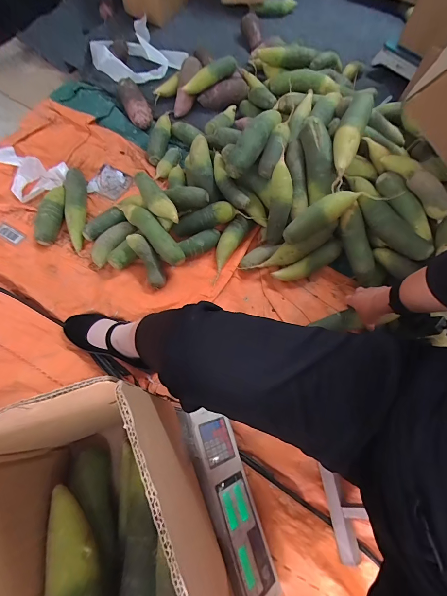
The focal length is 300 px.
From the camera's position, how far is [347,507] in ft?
1.892

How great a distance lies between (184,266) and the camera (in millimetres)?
811

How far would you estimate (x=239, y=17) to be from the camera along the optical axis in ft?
4.051

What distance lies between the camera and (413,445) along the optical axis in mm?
289

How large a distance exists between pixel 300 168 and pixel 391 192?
222mm

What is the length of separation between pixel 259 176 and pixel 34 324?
665 mm

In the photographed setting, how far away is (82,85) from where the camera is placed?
3.583 ft

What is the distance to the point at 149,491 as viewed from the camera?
20.0 centimetres

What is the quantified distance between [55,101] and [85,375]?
0.990m

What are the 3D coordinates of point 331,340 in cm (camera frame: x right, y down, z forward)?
(12.7, 5.0, 35.4)

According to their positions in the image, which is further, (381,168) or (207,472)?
(381,168)

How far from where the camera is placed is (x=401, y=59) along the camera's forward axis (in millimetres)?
1022

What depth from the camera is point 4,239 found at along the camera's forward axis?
82.0 cm

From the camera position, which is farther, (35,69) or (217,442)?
(35,69)

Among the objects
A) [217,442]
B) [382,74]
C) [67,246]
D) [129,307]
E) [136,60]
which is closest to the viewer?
[217,442]

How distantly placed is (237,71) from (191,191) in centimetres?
57.6

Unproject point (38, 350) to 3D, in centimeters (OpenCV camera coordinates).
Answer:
(-42.2, 12.0, 68.3)

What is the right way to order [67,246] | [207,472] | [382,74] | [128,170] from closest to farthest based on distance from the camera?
[207,472]
[67,246]
[128,170]
[382,74]

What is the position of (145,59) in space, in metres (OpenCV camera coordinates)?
(-0.310, -0.944, 1.184)

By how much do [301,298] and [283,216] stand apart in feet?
0.710

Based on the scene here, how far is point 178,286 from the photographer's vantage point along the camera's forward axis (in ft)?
2.542

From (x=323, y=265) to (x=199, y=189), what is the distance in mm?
380

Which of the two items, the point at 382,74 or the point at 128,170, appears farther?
the point at 382,74
